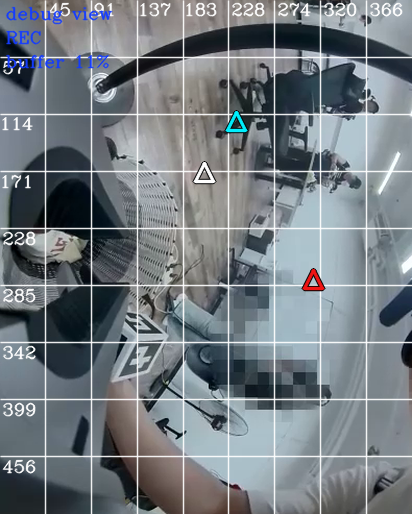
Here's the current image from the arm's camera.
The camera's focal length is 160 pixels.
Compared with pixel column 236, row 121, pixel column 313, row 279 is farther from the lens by 6.4 feet.
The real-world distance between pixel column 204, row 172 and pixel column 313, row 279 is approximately 10.3 feet.
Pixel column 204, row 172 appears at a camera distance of 3.6 feet.
